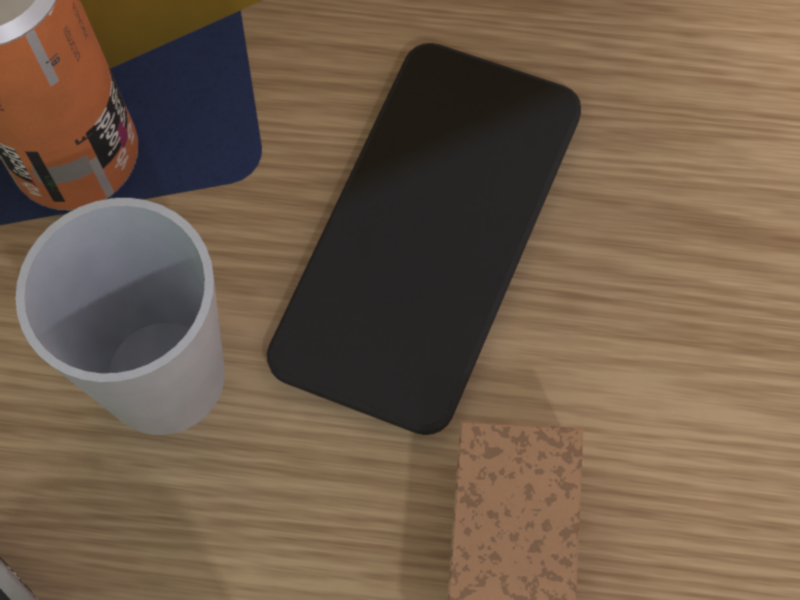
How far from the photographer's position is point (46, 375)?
66.6 centimetres

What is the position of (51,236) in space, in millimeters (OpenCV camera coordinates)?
(-120, -22, 590)

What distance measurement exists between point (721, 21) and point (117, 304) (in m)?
0.273

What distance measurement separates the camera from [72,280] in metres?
0.615

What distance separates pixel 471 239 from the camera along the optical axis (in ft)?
2.189

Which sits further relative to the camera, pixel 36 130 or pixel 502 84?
pixel 502 84

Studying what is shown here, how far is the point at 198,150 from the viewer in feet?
2.292

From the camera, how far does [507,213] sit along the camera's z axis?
0.671 meters

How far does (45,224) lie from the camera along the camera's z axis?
691 mm

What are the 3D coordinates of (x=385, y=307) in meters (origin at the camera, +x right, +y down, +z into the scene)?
(-0.006, 0.003, 0.659)

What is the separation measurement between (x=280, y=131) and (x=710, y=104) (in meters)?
0.175

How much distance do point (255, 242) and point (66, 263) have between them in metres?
0.097

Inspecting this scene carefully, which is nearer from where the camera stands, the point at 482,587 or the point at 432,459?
the point at 482,587

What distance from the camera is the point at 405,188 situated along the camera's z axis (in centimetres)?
67.8

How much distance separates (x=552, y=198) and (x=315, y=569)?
17.5cm

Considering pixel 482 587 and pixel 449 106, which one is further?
pixel 449 106

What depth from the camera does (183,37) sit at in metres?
0.720
